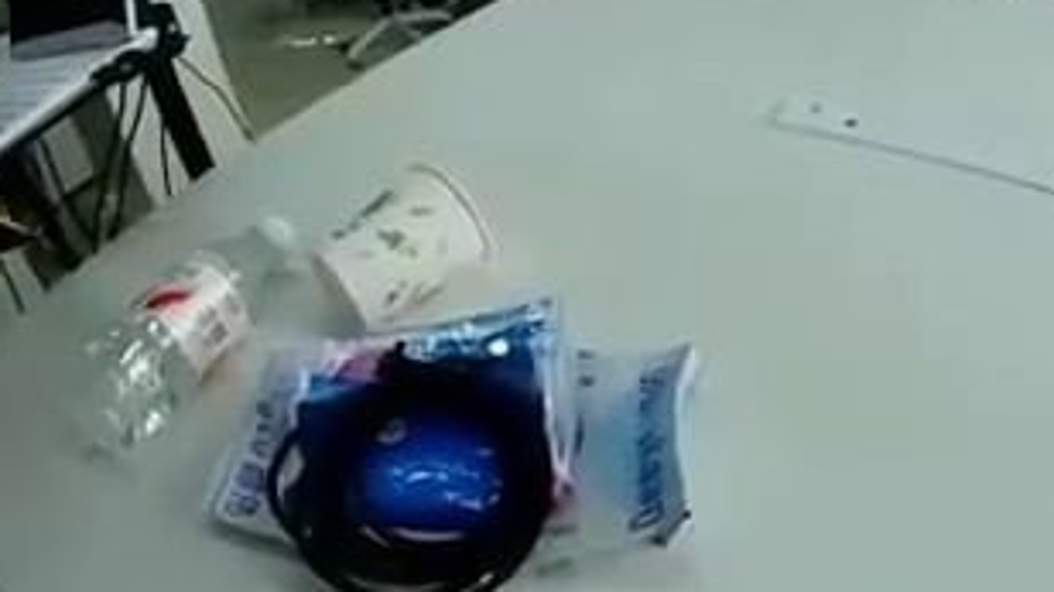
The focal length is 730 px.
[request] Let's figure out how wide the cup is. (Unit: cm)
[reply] 5.7 cm.
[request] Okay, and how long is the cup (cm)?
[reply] 8.5 cm.
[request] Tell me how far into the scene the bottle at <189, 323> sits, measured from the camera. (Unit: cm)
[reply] 36.4 cm.
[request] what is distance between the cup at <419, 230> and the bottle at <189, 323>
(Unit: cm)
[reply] 13.4 cm.
